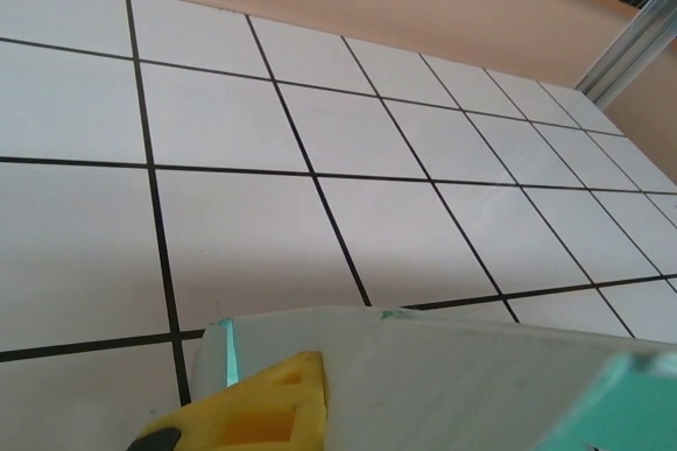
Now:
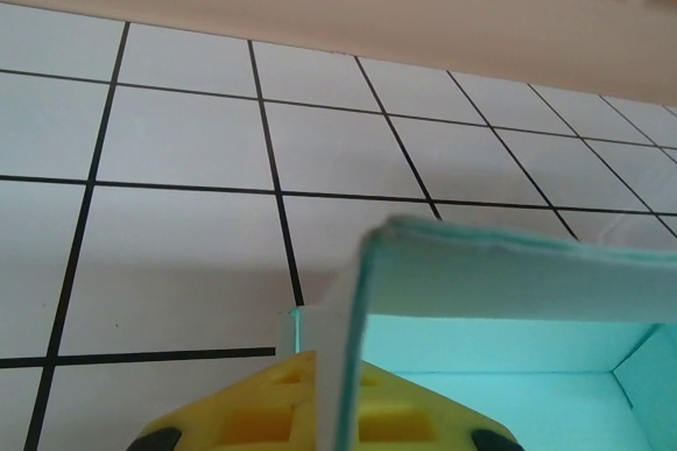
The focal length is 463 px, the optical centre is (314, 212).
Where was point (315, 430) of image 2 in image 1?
on the gripper
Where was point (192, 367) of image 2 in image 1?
[41, 365]
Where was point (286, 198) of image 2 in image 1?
[159, 173]
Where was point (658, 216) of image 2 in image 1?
[523, 188]
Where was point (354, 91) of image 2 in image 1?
[243, 54]
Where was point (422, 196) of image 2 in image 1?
[305, 169]
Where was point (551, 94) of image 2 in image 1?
[440, 66]
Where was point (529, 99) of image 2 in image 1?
[419, 70]
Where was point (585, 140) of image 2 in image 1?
[466, 113]
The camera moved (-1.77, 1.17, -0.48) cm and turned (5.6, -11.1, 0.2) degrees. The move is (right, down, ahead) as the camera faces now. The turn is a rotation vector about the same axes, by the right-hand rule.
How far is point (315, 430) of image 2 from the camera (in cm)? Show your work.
Same point in image 1: it moves with the camera, so can't triangulate
Depth by eye ~ 6.5 cm
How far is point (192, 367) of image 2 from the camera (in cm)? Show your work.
Same point in image 1: (41, 365)
Lens distortion: small
With the camera's turn undone = (41, 365) rotated by (-5.6, 11.1, -0.2) degrees = (144, 402)
Shift in x = 144 - 192 = -48 px
Pixels from centre = 144 - 314 = -170 px
Depth = (focal length * move right - pixels from centre * move ahead) / shift = (463 * (-1.77) - (-170) * (-0.48)) / (-48) = (-819.51 - 81.6) / (-48) = -901.11 / (-48) = 18.8 cm
